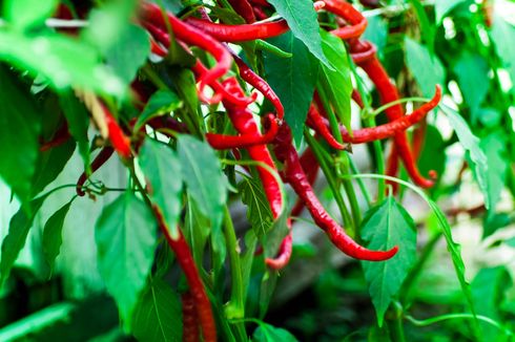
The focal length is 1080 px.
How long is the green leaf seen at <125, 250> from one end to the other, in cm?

10.5

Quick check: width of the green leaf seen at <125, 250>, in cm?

4.3

